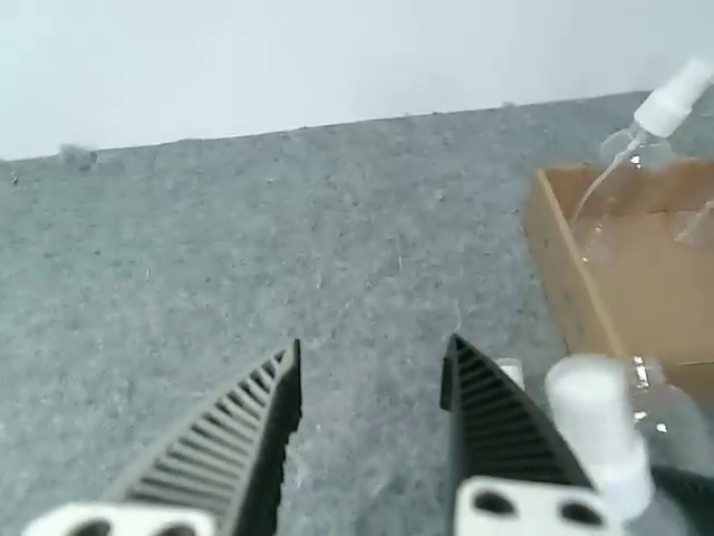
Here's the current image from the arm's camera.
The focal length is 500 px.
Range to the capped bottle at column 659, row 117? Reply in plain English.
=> 30.8 cm or so.
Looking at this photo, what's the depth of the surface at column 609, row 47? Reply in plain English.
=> I'd estimate 47.0 cm.
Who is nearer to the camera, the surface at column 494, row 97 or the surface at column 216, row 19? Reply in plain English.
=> I'd say the surface at column 216, row 19.
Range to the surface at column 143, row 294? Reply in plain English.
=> 35.3 cm.
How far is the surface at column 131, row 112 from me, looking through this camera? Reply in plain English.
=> Around 46.5 cm.
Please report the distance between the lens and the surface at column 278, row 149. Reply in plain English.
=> The camera is 43.0 cm from the surface at column 278, row 149.
